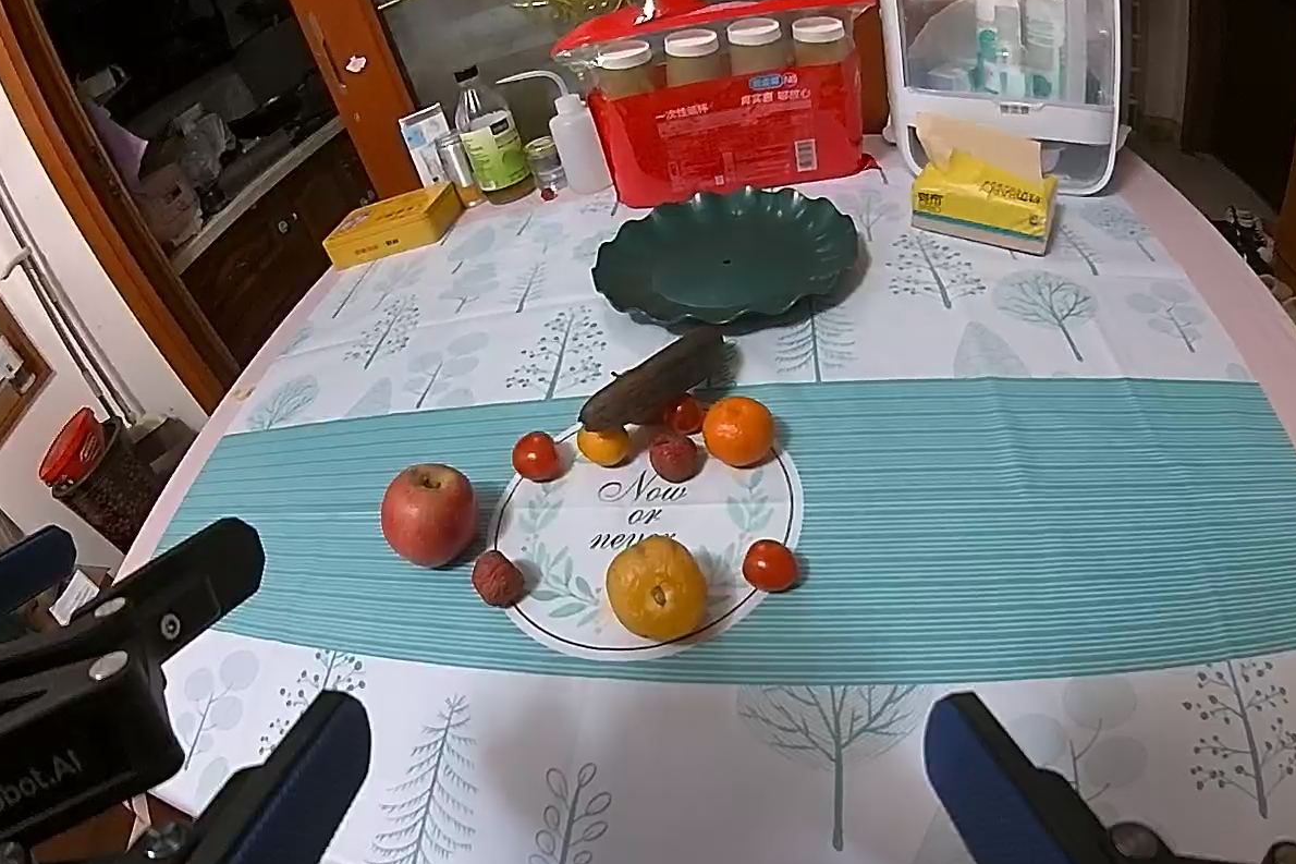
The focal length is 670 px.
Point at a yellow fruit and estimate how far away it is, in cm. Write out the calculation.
Location: (653, 581)
Opposite edges: (634, 545), (680, 636)
Size in the image = √((680 - 634)² + (636 - 545)²) = 102 px
Real size ≈ 5.2 cm
Distance = focal length · real size / size in the image = 670 · 5.2 / 102 = 34.2 cm
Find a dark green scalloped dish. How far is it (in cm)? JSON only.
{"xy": [750, 252], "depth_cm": 58.4}
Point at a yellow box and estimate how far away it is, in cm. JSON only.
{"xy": [405, 222], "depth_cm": 77.7}
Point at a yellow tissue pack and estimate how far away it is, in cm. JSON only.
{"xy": [980, 187], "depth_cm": 50.3}
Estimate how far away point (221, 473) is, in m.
0.580
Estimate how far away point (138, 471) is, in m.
1.258
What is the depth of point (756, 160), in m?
0.651
